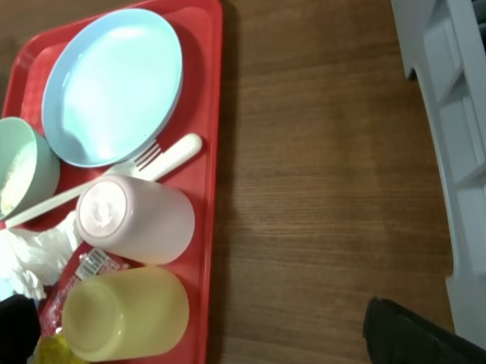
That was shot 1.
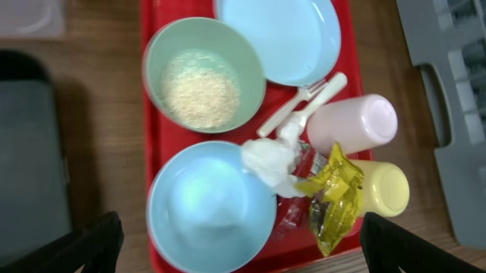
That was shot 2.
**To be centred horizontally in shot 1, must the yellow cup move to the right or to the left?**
right

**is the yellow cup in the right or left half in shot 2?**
right

